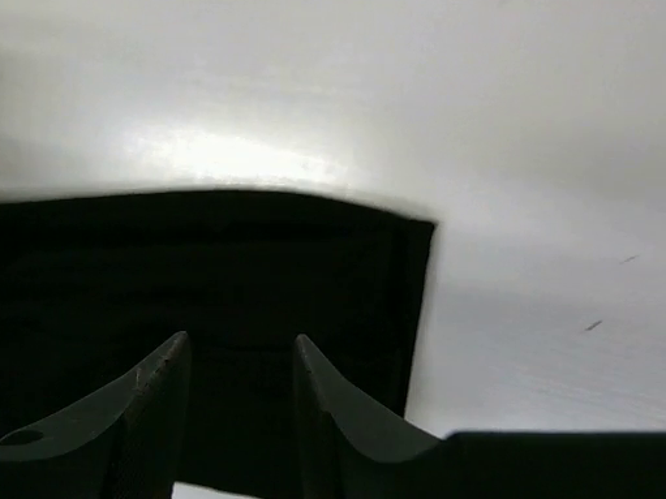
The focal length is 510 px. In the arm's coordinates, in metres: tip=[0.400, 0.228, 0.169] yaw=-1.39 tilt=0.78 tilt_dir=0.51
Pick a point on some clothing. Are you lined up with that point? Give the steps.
Clothing: at (184, 283)
Going straight down, the gripper lands at: (330, 278)
Offset right in the picture: about -0.087 m
Offset up in the picture: about -0.008 m
Picture right, in the arm's axes = (cos(yaw), sin(yaw)) = (cos(-1.39), sin(-1.39)) = (0.180, -0.984)
Picture up, in the arm's axes = (-sin(yaw), cos(yaw)) = (0.984, 0.180)
Move = offset right * picture right + offset up * picture up = -0.087 * (0.180, -0.984) + (-0.008) * (0.984, 0.180) = (-0.024, 0.084) m
Target = tip + move = (0.400, 0.228) + (-0.024, 0.084) = (0.376, 0.312) m
Length of the move = sqrt((-0.024)^2 + 0.084^2) = 0.087 m
Lined up (within 0.02 m)? 0.087 >= 0.02, so no
